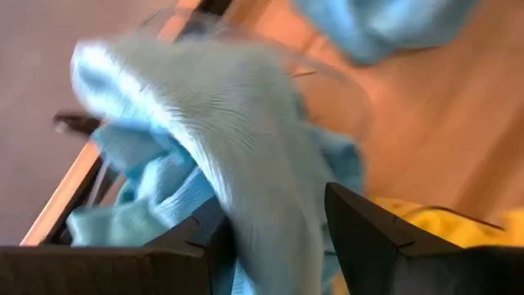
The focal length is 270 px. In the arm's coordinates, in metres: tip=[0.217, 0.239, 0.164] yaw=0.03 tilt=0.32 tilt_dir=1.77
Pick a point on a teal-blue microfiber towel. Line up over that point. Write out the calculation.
Teal-blue microfiber towel: at (206, 134)
Going straight down, the gripper lands at: (288, 196)
Gap right in the picture ≈ -0.028 m
Gap up in the picture ≈ 0.025 m
Picture right, in the arm's axes = (cos(yaw), sin(yaw)) = (cos(0.03), sin(0.03)) = (1.000, 0.030)
Picture up, in the arm's axes = (-sin(yaw), cos(yaw)) = (-0.030, 1.000)
Move = gap right × picture right + gap up × picture up = -0.028 × (1.000, 0.030) + 0.025 × (-0.030, 1.000) = (-0.029, 0.024) m
New position = tip + move = (0.217, 0.239) + (-0.029, 0.024) = (0.188, 0.263) m
Distance to move = √((-0.029)² + 0.024²) = 0.038 m
Lined up before moving (within 0.02 m)? 0.038 ≥ 0.02, so no
